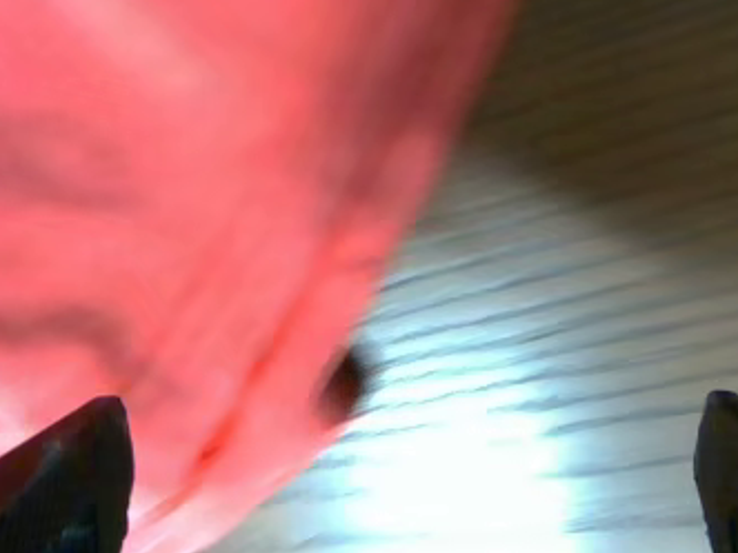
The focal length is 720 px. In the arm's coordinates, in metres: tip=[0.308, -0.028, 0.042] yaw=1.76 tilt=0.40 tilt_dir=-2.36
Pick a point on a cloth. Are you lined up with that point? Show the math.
Cloth: pixel (107, 18)
Spot straight below the gripper: (472, 333)
Error right in the picture ≈ -0.076 m
Error up in the picture ≈ 0.064 m
Picture right, in the arm's axes = (cos(yaw), sin(yaw)) = (cos(1.76), sin(1.76)) = (-0.188, 0.982)
Picture up, in the arm's axes = (-sin(yaw), cos(yaw)) = (-0.982, -0.188)
Move = error right * picture right + error up * picture up = -0.076 * (-0.188, 0.982) + 0.064 * (-0.982, -0.188) = (-0.049, -0.087) m
Goal = tip + move = (0.308, -0.028) + (-0.049, -0.087) = (0.259, -0.115) m
Distance to move = sqrt((-0.049)^2 + (-0.087)^2) = 0.100 m
Lined up (within 0.02 m)? 0.100 >= 0.02, so no
